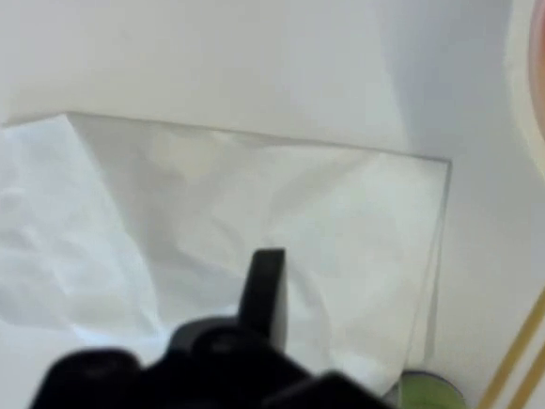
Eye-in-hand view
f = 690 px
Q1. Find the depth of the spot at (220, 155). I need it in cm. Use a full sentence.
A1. From where the picture was taken, the spot at (220, 155) is about 32.1 centimeters away.

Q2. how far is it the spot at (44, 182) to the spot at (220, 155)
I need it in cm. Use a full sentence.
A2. The real-world distance between the spot at (44, 182) and the spot at (220, 155) is approximately 8.6 centimeters.

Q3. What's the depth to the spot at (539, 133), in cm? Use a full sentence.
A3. In this image, the depth of the spot at (539, 133) is roughly 23.8 centimeters.

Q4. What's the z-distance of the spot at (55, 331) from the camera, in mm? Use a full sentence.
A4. The spot at (55, 331) is at a depth of 352 millimeters.

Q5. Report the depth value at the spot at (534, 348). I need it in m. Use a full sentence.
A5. In camera coordinates, the spot at (534, 348) has a depth of 0.311 meters.

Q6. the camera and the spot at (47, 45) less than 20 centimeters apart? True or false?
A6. false

